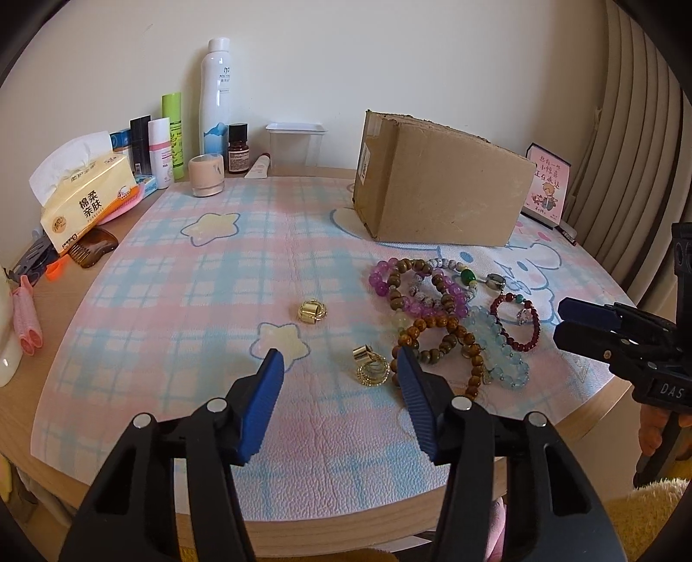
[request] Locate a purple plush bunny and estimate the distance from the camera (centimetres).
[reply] I don't see a purple plush bunny.
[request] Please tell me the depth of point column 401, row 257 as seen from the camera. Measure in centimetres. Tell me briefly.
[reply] Somewhere near 23.9 cm.
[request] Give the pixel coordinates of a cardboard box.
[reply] column 437, row 186
